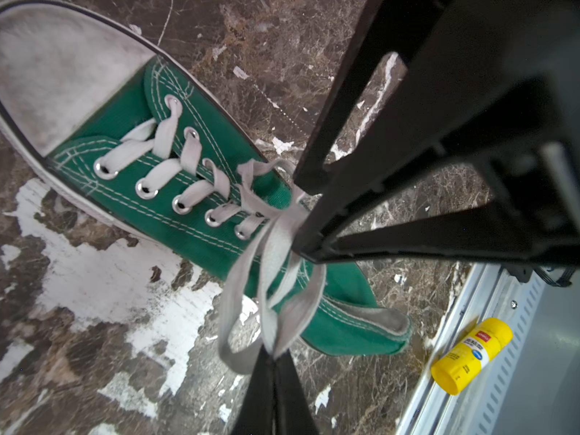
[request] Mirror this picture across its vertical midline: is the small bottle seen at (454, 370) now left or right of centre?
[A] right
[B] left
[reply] B
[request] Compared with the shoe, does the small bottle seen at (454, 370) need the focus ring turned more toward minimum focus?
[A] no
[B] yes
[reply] A
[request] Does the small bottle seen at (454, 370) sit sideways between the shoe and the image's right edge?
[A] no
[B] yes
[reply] B
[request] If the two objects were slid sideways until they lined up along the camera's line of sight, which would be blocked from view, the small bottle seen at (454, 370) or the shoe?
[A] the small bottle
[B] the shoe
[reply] A
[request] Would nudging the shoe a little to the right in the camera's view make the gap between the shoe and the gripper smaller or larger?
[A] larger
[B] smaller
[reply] B
